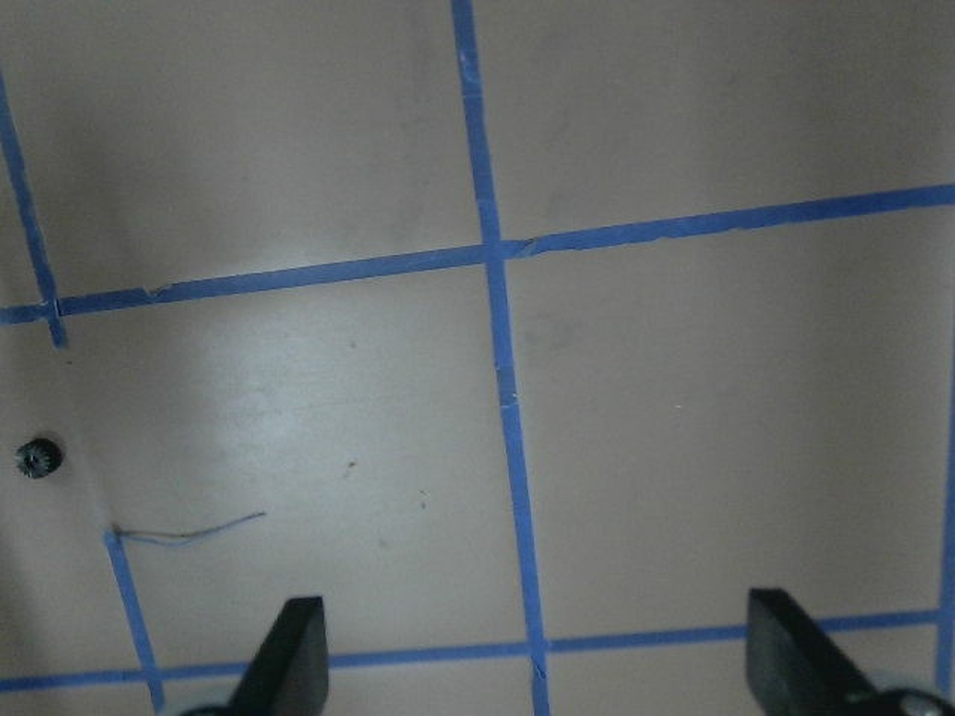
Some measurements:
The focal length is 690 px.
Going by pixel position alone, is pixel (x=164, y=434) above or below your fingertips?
Above.
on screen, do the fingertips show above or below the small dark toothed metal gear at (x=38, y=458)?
Below.
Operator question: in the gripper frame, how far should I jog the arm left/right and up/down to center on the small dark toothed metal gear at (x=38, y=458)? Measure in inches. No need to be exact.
Left 11 in; down 1 in.
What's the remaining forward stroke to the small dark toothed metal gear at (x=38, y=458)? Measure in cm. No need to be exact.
24 cm.
